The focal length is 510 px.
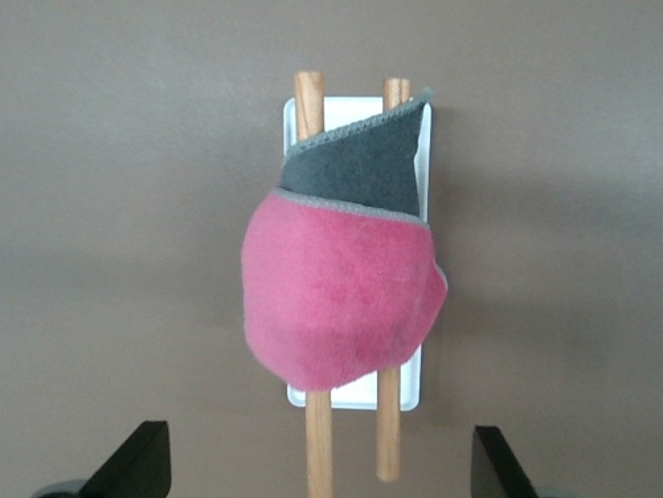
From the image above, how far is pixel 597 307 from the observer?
38.6 cm

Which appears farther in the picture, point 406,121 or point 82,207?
point 82,207

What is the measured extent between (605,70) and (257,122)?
25.4 cm

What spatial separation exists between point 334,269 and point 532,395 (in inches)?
9.52

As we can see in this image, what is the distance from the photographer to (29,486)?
0.456m

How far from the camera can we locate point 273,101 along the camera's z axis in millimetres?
381

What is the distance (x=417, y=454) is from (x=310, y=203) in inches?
10.54

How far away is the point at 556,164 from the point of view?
371 mm

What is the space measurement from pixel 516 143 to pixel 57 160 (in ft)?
1.141

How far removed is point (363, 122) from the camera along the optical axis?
0.258 m

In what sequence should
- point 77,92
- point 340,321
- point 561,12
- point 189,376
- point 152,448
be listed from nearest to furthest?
point 152,448 → point 340,321 → point 561,12 → point 77,92 → point 189,376

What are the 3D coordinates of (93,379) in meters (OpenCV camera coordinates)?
(-0.199, 0.109, 0.433)

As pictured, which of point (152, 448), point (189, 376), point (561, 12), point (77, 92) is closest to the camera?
point (152, 448)

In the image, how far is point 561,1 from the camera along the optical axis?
1.154 feet

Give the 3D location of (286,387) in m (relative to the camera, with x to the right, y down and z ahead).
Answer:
(-0.037, 0.113, 0.420)

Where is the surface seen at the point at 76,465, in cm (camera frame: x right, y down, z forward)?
(-22.2, 18.8, 44.8)

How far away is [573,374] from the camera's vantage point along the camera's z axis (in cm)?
39.7

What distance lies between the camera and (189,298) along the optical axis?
0.414 metres

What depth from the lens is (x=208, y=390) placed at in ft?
1.398

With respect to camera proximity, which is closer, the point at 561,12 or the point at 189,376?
the point at 561,12

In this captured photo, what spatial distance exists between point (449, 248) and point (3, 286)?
359 millimetres

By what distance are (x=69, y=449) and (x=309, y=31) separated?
39.8 cm

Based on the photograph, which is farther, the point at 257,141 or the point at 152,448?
the point at 257,141
